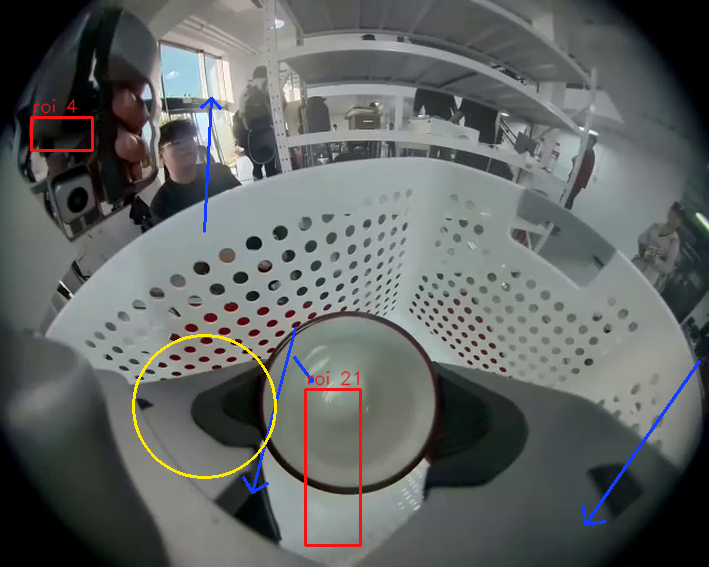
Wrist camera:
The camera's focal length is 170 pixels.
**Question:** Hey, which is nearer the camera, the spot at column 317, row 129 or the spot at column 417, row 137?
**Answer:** the spot at column 417, row 137

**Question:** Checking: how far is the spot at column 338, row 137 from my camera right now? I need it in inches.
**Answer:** 25in

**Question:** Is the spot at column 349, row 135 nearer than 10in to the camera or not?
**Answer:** nope

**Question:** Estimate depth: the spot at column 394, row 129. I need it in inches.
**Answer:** 27in

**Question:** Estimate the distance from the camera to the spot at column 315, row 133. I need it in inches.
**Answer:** 24in

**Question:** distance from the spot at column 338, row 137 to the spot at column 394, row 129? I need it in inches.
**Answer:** 13in

